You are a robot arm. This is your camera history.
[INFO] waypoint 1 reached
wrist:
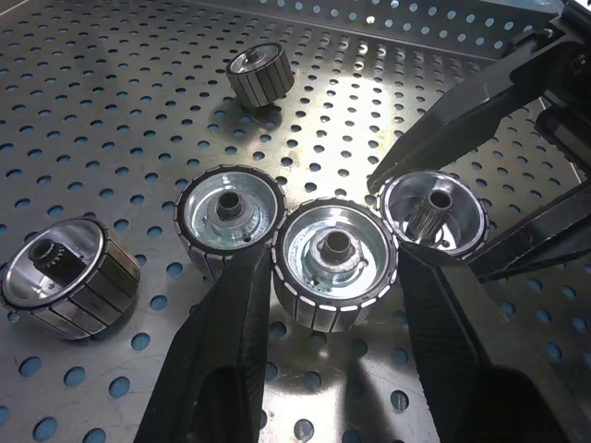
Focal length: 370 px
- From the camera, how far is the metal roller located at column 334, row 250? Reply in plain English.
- The camera sees the metal roller located at column 334, row 250 at a depth of 10.5cm.
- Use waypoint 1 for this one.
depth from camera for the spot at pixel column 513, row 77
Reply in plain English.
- Relative to the camera, the spot at pixel column 513, row 77 sits at a depth of 11.3cm.
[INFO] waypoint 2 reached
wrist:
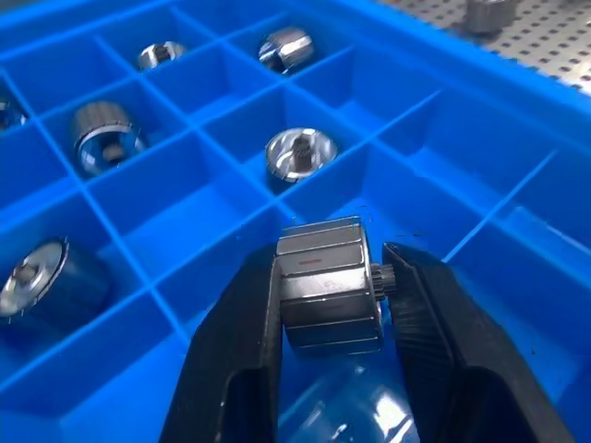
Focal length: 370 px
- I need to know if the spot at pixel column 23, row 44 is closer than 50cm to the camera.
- Yes.
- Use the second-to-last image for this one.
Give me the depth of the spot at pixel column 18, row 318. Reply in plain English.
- Along the camera's viewing axis, the spot at pixel column 18, row 318 is 12.4cm out.
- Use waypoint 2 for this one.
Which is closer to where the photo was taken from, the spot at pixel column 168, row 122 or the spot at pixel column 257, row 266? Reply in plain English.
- Looking at the spot at pixel column 168, row 122 and the spot at pixel column 257, row 266, the camera sits closer to the spot at pixel column 257, row 266.
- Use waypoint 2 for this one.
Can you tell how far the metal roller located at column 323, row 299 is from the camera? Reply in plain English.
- The distance from the camera to the metal roller located at column 323, row 299 is 8.3cm.
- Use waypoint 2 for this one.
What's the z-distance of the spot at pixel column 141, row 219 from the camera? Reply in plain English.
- Seen from the camera, the spot at pixel column 141, row 219 lies at a depth of 16.4cm.
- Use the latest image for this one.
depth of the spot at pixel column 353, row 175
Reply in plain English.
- The camera's distance to the spot at pixel column 353, row 175 comes out to 16.0cm.
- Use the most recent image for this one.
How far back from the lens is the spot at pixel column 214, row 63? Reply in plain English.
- The distance from the camera to the spot at pixel column 214, row 63 is 20.6cm.
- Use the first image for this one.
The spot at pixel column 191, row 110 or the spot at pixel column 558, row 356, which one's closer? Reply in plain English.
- Checking the spot at pixel column 558, row 356 against the spot at pixel column 191, row 110, the one with less depth is the spot at pixel column 558, row 356.
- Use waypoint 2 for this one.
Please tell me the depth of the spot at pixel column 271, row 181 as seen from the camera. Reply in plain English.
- The estimated depth of the spot at pixel column 271, row 181 from the camera is 17.0cm.
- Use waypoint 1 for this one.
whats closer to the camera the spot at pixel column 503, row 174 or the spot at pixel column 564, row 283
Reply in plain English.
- For the spot at pixel column 503, row 174 versus the spot at pixel column 564, row 283, closer to the camera is the spot at pixel column 564, row 283.
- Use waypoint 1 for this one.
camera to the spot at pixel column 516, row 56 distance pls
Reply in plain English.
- The spot at pixel column 516, row 56 lies at roughly 11.4cm from the camera.
